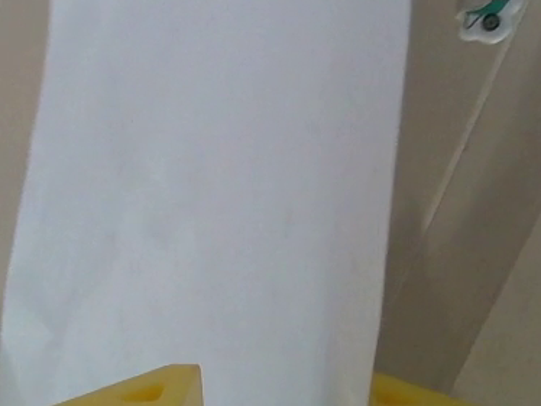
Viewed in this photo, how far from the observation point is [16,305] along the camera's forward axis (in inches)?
8.92

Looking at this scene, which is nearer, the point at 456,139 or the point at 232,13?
the point at 456,139

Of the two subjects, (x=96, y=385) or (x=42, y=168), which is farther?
(x=42, y=168)

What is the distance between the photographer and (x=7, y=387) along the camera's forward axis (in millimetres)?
230

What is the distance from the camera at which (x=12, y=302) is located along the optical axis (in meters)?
0.23

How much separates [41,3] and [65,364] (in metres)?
0.14

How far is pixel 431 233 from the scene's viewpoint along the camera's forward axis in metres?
0.13

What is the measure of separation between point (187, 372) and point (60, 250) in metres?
0.14

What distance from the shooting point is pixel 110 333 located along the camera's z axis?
187 mm

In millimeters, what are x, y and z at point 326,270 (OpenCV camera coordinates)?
(13, 16, 138)

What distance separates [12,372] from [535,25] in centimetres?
22.1

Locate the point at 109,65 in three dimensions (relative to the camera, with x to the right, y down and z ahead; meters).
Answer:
(-0.054, -0.046, 0.190)

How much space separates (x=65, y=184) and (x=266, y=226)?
9.3 cm

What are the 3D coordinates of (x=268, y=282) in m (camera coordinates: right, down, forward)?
(-0.001, 0.021, 0.148)

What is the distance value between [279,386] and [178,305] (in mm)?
41

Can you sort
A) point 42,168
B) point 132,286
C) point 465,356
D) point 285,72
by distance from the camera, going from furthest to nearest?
point 42,168, point 132,286, point 285,72, point 465,356

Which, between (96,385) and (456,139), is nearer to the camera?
(456,139)

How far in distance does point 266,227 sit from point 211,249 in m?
0.02

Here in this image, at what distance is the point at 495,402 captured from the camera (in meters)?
0.12

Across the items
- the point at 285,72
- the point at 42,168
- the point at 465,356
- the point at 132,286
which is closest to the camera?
the point at 465,356

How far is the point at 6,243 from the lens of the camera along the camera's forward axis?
23.3 cm

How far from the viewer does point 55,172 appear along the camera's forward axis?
0.685ft

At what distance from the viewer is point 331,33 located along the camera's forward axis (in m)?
0.14
